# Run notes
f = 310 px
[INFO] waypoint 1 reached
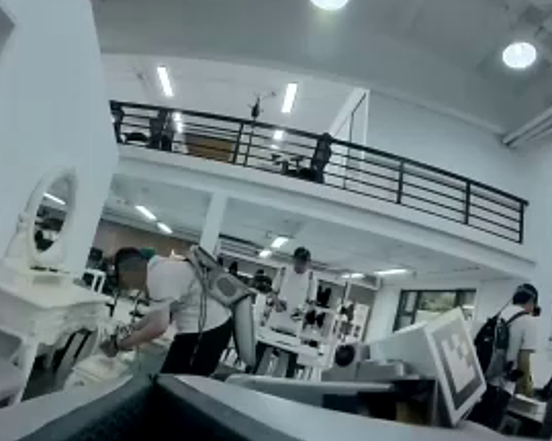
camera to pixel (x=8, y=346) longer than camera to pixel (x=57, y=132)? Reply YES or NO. NO.
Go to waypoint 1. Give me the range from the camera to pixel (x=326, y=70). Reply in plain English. In camera coordinates, pixel (x=326, y=70) has a depth of 5.06 m.
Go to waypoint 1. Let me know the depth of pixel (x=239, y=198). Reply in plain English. Judging by eye, pixel (x=239, y=198) is 4.81 m from the camera.
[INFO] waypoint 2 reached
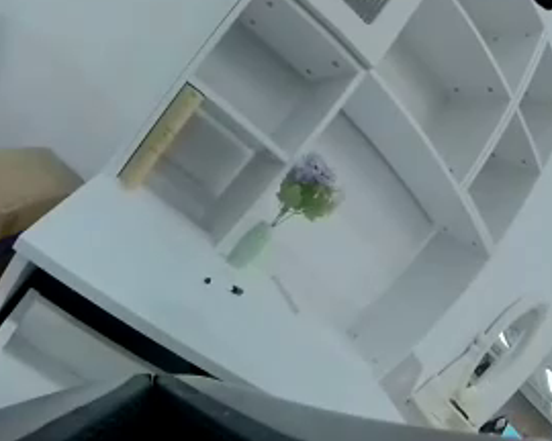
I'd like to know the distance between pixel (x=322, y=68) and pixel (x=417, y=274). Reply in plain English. The straight-line distance between pixel (x=322, y=68) and pixel (x=417, y=274) is 0.78 m.
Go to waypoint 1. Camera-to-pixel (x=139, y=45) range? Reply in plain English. The scene depth at pixel (x=139, y=45) is 4.30 m.
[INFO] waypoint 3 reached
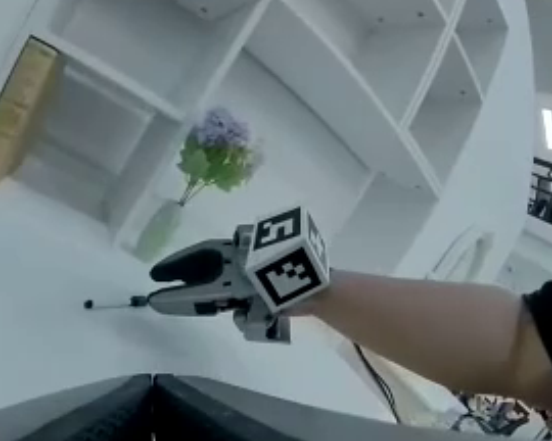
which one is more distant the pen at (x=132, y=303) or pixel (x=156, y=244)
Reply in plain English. Of the pen at (x=132, y=303) and pixel (x=156, y=244), the one sitting further away is pixel (x=156, y=244).
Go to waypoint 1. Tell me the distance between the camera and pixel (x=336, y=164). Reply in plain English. The scene depth at pixel (x=336, y=164) is 5.29 m.
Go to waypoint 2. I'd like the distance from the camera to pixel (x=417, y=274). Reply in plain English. In camera coordinates, pixel (x=417, y=274) has a depth of 1.15 m.
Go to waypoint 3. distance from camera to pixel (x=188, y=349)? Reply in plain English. Judging by eye, pixel (x=188, y=349) is 0.37 m from the camera.
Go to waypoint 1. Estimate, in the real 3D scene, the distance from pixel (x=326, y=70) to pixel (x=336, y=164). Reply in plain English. In the real scene, pixel (x=326, y=70) and pixel (x=336, y=164) are separated by 1.54 m, point to point.
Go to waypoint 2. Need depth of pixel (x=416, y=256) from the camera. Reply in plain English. The range from the camera to pixel (x=416, y=256) is 1.20 m.
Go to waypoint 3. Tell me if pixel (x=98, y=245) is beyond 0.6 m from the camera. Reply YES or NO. NO.
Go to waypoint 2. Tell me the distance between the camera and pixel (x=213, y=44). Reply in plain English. The distance between the lens and pixel (x=213, y=44) is 0.54 m.
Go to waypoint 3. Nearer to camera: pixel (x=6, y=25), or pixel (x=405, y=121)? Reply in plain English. Comparing pixel (x=6, y=25) with pixel (x=405, y=121), the nearer to the camera is pixel (x=6, y=25).
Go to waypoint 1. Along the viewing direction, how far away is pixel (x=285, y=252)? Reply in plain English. The z-distance from the camera to pixel (x=285, y=252) is 6.50 m.
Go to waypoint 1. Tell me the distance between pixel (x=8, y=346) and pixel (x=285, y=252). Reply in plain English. Pixel (x=8, y=346) and pixel (x=285, y=252) are 5.58 m apart.
